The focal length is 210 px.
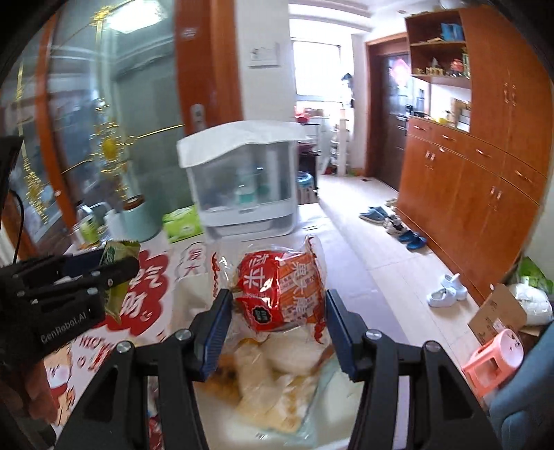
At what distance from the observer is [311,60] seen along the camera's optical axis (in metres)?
2.246

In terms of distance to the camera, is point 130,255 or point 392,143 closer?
point 130,255

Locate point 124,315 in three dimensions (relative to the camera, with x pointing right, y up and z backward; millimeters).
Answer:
(-355, -178, -372)

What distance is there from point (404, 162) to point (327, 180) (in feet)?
4.259

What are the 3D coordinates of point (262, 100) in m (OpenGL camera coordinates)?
(-0.045, 0.401, -0.520)

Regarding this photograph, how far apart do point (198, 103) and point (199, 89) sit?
0.045 metres

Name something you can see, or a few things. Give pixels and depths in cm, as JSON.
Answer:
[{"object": "green packet", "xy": [123, 251], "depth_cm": 15.1}, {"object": "pale tray", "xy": [332, 398], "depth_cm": 24.0}]

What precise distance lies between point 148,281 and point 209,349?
50.0cm

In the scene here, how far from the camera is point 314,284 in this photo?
0.363 feet

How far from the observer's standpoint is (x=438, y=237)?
4.613 feet

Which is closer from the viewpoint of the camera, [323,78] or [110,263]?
[110,263]

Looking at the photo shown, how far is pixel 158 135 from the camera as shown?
0.544 metres

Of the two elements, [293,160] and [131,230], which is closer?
[293,160]

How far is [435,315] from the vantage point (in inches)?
40.30

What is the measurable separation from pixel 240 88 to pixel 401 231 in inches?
70.67

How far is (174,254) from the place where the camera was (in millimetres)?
548

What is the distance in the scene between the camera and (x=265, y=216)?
0.517 meters

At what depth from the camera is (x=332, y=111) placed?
106.02 inches
